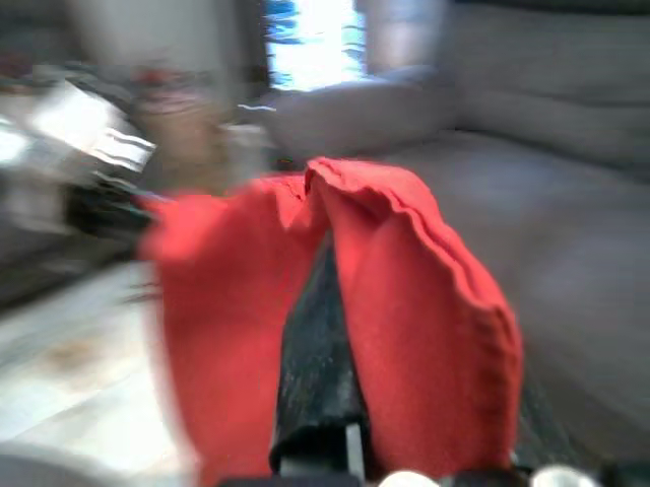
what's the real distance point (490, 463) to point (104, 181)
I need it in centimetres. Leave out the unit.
25.4
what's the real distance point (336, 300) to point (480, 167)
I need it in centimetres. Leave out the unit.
88.0
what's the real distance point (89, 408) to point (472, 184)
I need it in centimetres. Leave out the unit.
99.9
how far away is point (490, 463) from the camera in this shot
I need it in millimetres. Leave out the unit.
68
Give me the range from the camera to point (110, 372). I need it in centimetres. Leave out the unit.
103.4
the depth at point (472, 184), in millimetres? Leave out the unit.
831
